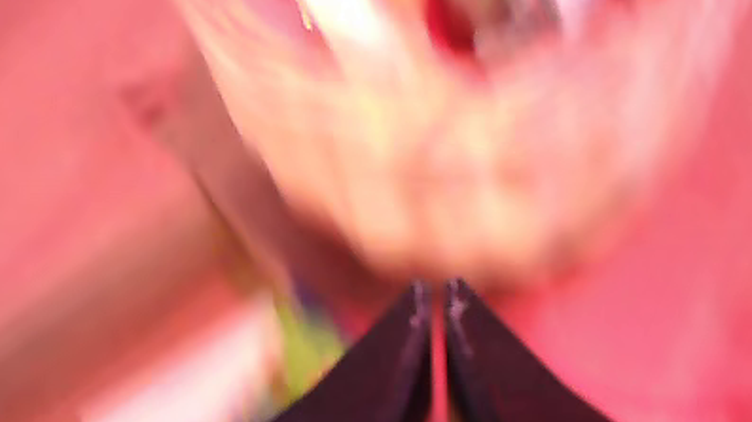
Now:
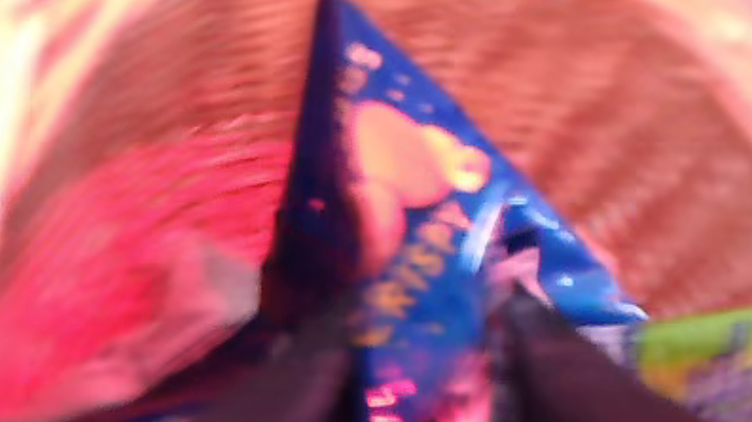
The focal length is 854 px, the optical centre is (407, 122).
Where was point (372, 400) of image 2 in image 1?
moved
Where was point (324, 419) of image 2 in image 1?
on the gripper
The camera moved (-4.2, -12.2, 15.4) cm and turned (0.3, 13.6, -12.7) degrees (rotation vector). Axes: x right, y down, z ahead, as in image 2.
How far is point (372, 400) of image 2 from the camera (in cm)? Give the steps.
Same point in image 1: it moved, so can't triangulate
Depth by eye: about 9.7 cm
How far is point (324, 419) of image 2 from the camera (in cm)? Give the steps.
Same point in image 1: it moves with the camera, so can't triangulate
Depth by eye: about 9.7 cm
